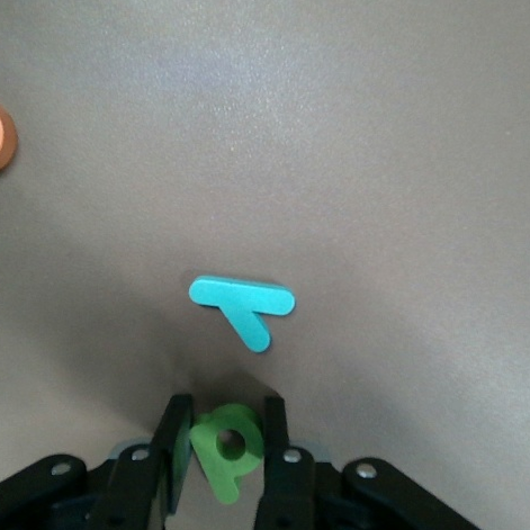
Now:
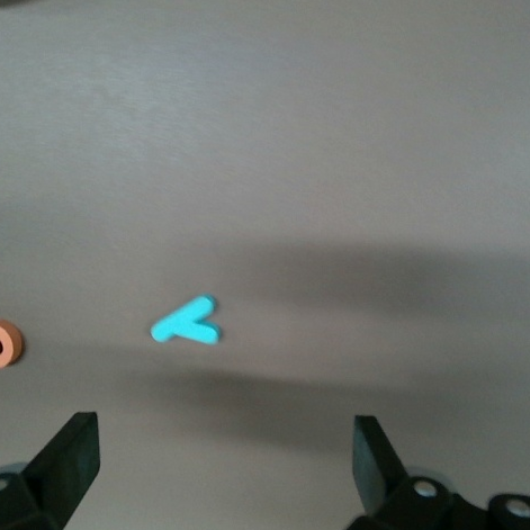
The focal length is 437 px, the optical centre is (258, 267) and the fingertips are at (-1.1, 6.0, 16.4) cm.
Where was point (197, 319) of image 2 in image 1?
[260, 312]
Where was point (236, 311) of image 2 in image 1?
[307, 335]
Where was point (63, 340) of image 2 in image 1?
[68, 200]
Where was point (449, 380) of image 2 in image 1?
out of view
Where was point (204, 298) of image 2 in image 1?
[285, 294]
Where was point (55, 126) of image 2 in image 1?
out of view
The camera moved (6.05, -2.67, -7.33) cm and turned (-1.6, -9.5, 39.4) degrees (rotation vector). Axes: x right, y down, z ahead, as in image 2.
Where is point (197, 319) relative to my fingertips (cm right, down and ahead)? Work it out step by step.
Match in image 1: (260, 312)
Lens distortion: small
Corrected for the turn = (260, 312) rotated by (1.6, 9.5, -39.4) degrees = (352, 265)
Parallax in x = 352 - 197 = 155 px
Pixels from centre = 352 - 258 = 94 px
Depth = (focal length · move right - pixels from centre · move ahead) / parallax = (437 · 6.05 - 94 · (-7.33)) / 155 = (2643.85 - (-689.02)) / 155 = 3332.87 / 155 = 21.5 cm
Right of the camera = (x - centre x) · depth / focal length = (197 - 258) · 21.5 / 437 = -3.0 cm
Down from the camera = (y - centre y) · depth / focal length = (319 - 267) · 21.5 / 437 = 2.6 cm
From the fingertips = (right, down, depth) - fingertips = (-3.0, 2.6, 21.5) - (-1.1, 6.0, 16.4) = (-1.9, -3.4, 5.1) cm
Between the fingers? no
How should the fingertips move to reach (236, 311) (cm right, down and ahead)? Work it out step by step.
Match in image 1: (307, 335)
Lens distortion: small
Corrected for the turn = (307, 335) rotated by (1.6, 9.5, -39.4) degrees = (406, 253)
Parallax in x = 406 - 236 = 170 px
Pixels from centre = 406 - 258 = 148 px
Depth = (focal length · move right - pixels from centre · move ahead) / parallax = (437 · 6.05 - 148 · (-7.33)) / 170 = (2643.85 - (-1084.84)) / 170 = 3728.69 / 170 = 21.9 cm
Right of the camera = (x - centre x) · depth / focal length = (236 - 258) · 21.9 / 437 = -1.1 cm
Down from the camera = (y - centre y) · depth / focal length = (311 - 267) · 21.9 / 437 = 2.2 cm
From the fingertips = (right, down, depth) - fingertips = (-1.1, 2.2, 21.9) - (-1.1, 6.0, 16.4) = (0.0, -3.8, 5.5) cm
Between the fingers? no
